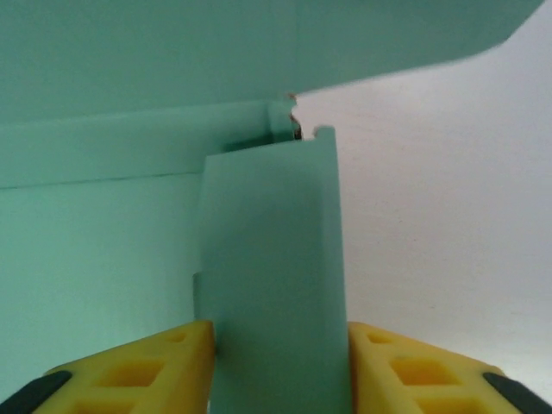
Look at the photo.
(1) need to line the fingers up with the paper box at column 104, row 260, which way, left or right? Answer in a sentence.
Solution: The paper box at column 104, row 260 is positioned to the gripper's left.
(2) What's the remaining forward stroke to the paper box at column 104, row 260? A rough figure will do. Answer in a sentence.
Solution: For the fingertips to be even with the paper box at column 104, row 260, the arm must advance 3 centimeters.
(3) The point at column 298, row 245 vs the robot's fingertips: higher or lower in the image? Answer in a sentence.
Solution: In the image, the point at column 298, row 245 appears higher than the robot's fingertips.
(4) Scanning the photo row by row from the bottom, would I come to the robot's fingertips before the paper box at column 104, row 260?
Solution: Yes.
